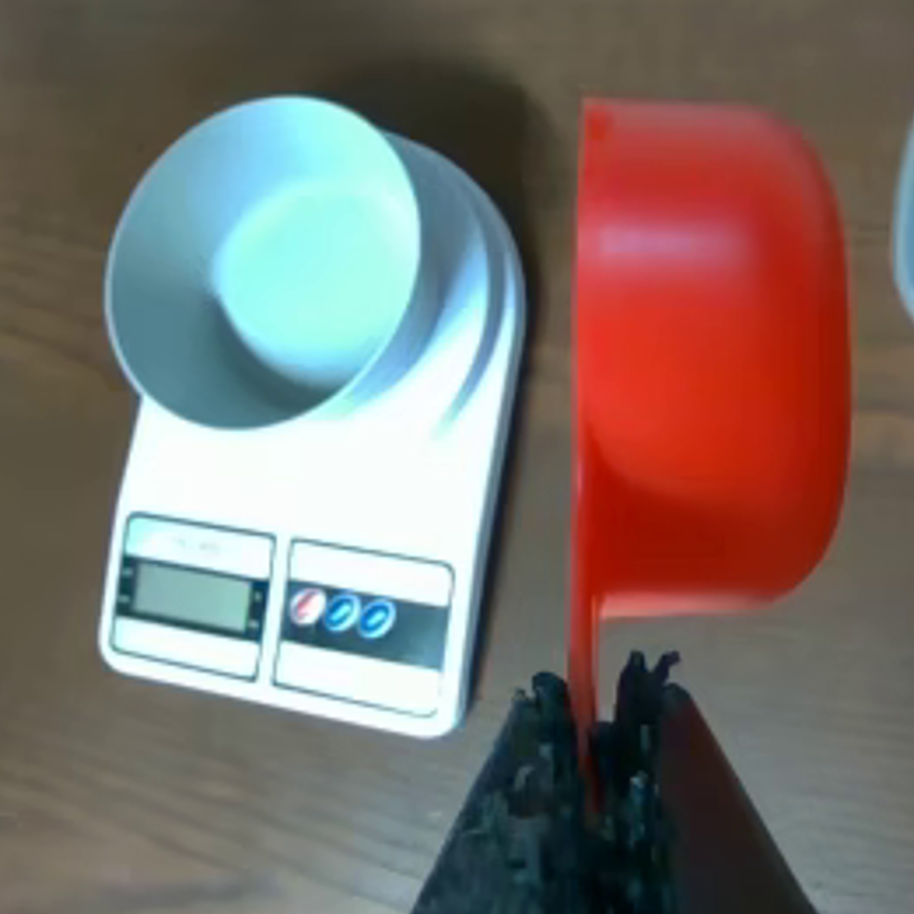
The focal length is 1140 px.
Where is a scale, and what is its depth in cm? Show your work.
Pixel: (302, 523)
Endpoints: (256, 700), (345, 115)
Size in the image = √((345 - 256)² + (700 - 115)²) = 592 px
True size ≈ 21.7 cm
Distance = focal length × true size / size in the image = 1140 × 21.7 / 592 = 41.8 cm
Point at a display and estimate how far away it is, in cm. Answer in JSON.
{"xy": [183, 593], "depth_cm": 43.6}
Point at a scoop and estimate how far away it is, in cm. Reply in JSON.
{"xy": [705, 271], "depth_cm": 10.0}
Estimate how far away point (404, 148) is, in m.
0.407
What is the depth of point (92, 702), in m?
0.457
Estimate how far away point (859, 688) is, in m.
0.380
